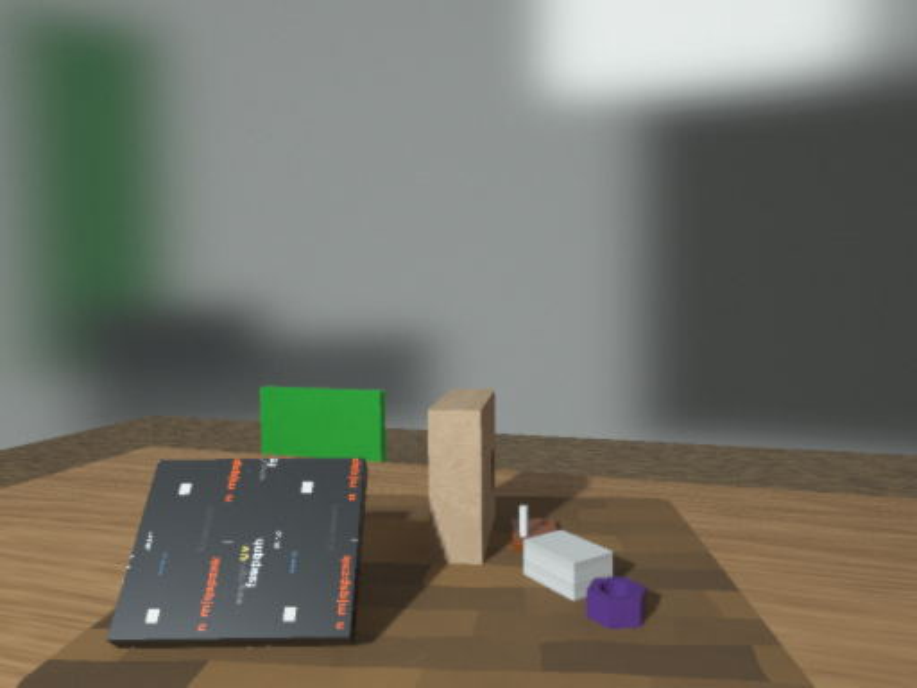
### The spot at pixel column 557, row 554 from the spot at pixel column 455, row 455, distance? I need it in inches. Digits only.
5

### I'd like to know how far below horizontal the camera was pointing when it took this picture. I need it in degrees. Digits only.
4

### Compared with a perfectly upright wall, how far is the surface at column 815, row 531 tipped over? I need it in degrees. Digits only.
90

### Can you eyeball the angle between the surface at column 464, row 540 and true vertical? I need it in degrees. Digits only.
0

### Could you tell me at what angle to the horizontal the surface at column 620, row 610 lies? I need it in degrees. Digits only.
88

